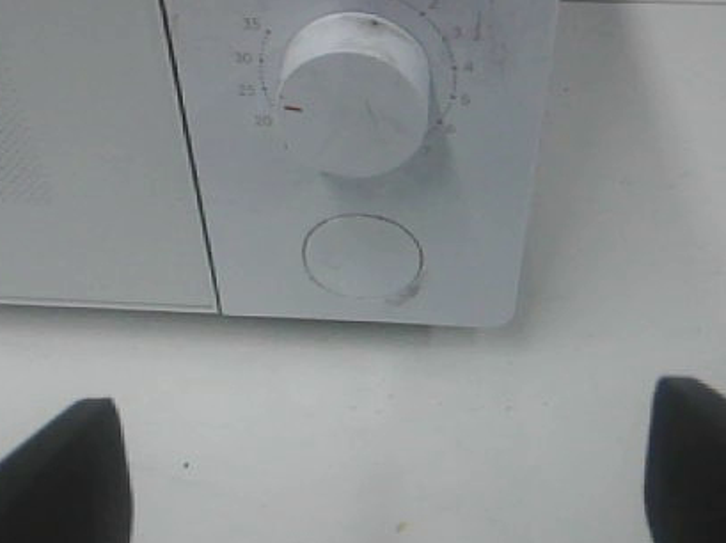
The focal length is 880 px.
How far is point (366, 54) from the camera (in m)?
0.20
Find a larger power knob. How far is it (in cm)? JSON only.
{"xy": [354, 110], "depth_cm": 20.7}
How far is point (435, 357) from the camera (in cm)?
29.0
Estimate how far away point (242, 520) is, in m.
0.24
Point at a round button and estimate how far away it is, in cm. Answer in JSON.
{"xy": [357, 256], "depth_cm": 26.0}
